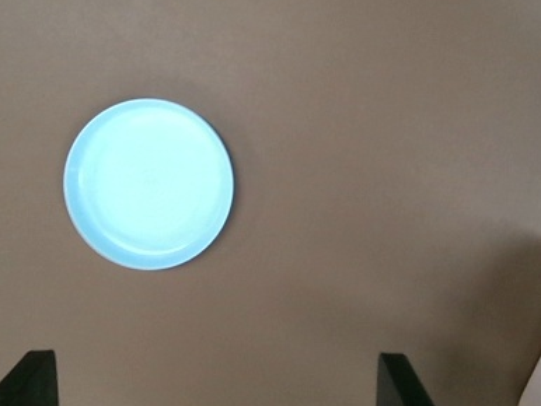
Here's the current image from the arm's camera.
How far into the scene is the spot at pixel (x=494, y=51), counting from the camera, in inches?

I'd estimate 22.6 inches.

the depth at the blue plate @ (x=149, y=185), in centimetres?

Maybe 59.5 centimetres.

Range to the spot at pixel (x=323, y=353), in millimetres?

It's roughly 618 millimetres from the lens.

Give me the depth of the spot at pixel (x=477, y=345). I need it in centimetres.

The spot at pixel (x=477, y=345) sits about 61.3 centimetres away.

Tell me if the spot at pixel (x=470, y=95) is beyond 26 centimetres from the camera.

yep

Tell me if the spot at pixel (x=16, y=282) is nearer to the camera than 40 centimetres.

nope

